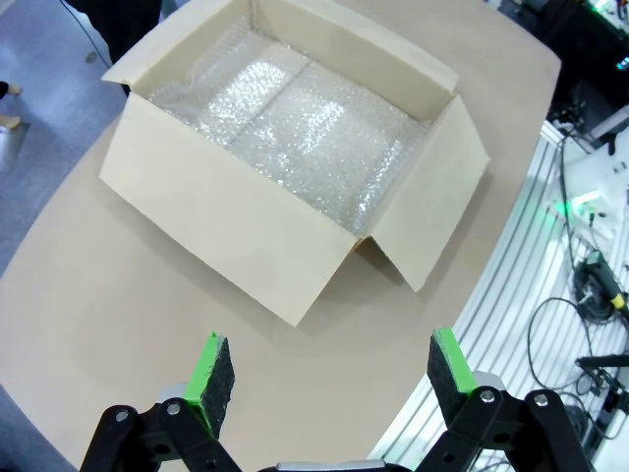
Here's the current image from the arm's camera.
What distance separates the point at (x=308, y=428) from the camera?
Approximately 41.4 cm.
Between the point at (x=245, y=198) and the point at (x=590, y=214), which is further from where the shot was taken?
The point at (x=590, y=214), it's more distant.
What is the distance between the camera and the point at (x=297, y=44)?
Close to 52.2 cm.
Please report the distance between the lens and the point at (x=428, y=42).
Looks like 57.9 cm.
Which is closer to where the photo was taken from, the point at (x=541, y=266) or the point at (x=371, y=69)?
The point at (x=371, y=69) is nearer the lens.
